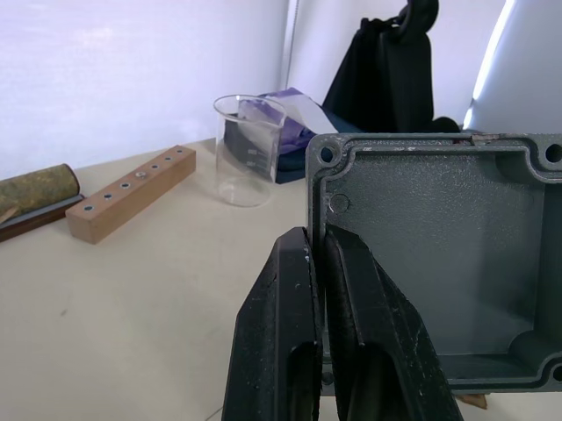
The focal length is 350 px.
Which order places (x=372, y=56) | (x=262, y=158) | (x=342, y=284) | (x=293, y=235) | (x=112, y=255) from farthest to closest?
(x=372, y=56), (x=262, y=158), (x=112, y=255), (x=293, y=235), (x=342, y=284)

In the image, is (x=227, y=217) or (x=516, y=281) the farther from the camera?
(x=227, y=217)

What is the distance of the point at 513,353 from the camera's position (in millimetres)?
107

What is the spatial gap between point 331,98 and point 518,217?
909mm

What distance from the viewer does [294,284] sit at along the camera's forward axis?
67 mm

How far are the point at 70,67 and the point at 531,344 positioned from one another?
2.202 ft

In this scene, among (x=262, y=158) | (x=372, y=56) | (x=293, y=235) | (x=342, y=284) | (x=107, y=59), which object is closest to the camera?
(x=342, y=284)

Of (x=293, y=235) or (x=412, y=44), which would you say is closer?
(x=293, y=235)

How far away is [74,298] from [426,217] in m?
0.302

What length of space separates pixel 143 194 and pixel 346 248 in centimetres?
37.6

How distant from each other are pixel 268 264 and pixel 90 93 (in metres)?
0.647

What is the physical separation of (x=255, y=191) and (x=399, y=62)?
2.104ft

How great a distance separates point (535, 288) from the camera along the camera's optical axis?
0.107 metres

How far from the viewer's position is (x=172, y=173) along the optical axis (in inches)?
18.10

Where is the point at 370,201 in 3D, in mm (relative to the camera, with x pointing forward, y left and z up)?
(102, -26, 2)

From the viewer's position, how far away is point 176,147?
0.506 meters

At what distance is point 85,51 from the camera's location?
56.1 cm

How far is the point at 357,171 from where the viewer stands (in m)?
0.099

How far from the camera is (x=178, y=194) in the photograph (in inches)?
17.92

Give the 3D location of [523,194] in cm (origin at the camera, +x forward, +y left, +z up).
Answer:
(10.2, -7.2, 0.4)

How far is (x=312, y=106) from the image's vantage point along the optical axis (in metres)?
0.517

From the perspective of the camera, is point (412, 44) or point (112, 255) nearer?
point (112, 255)

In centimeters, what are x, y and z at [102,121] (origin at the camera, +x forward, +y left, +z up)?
(63.0, 32.8, 16.1)
